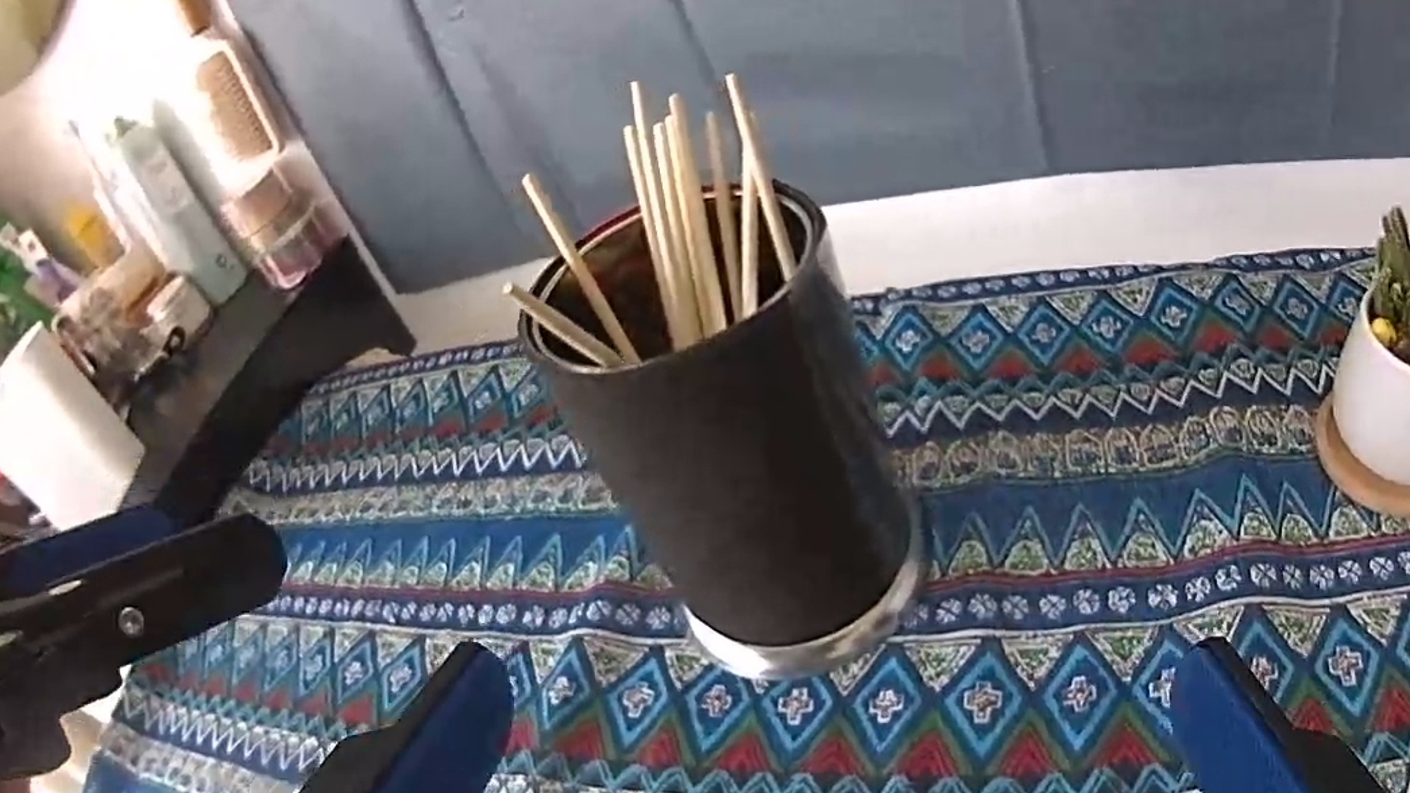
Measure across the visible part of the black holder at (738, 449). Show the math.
Physical size ≈ 9.2 cm
Opposite edges: (632, 517), (868, 391)
Apparent size = √((868 - 632)² + (517 - 391)²) = 268 px
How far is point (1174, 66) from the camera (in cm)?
45.1
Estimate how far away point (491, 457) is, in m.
0.485
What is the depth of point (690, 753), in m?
0.316
